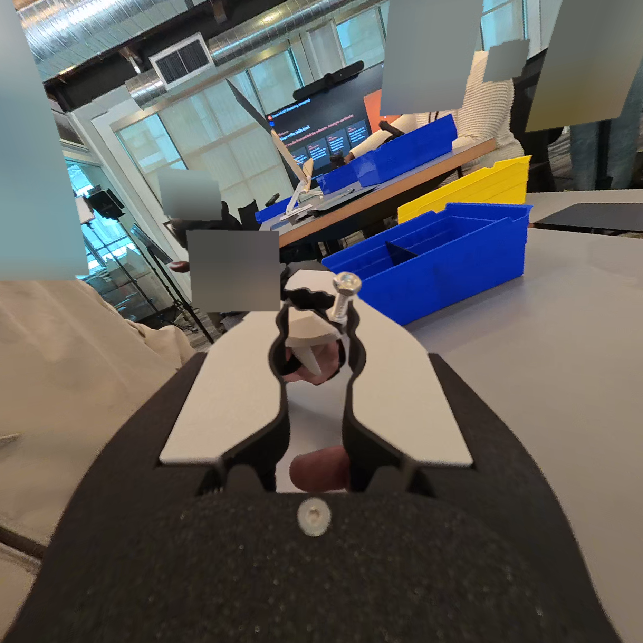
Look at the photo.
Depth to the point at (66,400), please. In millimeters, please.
About 229 millimeters from the camera.
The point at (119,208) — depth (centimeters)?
299 centimeters from the camera.
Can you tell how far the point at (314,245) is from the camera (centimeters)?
101 centimeters, roughly.
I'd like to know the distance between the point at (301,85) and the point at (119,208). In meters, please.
I get 3.18 meters.
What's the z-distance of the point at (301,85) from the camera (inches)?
I'd say 164 inches.
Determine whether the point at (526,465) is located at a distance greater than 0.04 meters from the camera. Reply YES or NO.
YES
